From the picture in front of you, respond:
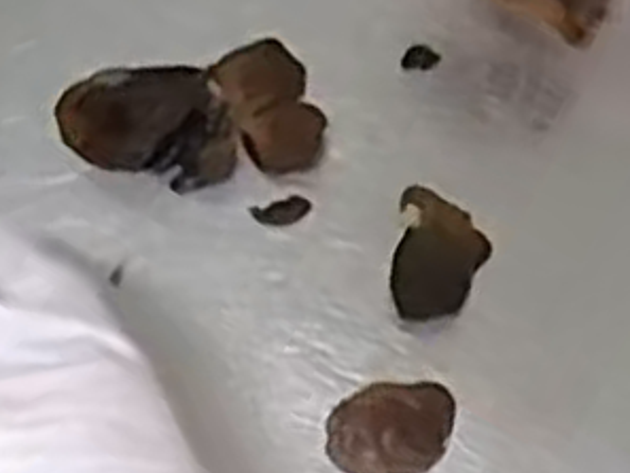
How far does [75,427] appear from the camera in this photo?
259 millimetres

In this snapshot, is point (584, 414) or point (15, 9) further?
point (15, 9)

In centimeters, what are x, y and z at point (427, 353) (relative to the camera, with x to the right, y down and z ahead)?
(2.9, 3.0, 36.2)

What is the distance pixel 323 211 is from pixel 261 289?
0.027 metres

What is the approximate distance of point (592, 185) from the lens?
376mm

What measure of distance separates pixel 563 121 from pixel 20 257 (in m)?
0.153

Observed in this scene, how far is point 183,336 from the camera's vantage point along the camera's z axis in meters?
0.366

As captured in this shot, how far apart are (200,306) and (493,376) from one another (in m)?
0.078

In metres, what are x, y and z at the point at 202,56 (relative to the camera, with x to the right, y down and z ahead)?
(-0.030, -0.049, 0.388)

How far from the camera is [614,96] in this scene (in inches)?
15.17

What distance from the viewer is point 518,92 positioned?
384 mm

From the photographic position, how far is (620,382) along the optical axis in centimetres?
36.1

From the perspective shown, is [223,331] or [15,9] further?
[15,9]

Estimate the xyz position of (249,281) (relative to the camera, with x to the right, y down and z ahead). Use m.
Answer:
(-0.017, 0.012, 0.371)

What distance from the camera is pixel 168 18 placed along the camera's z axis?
0.396 m

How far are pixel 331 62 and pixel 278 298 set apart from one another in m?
0.069

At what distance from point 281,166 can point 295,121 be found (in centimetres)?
1.3

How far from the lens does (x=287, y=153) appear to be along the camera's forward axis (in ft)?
1.243

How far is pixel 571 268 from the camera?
370 mm

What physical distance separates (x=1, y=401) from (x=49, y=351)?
0.017 m

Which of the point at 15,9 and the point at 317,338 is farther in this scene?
the point at 15,9
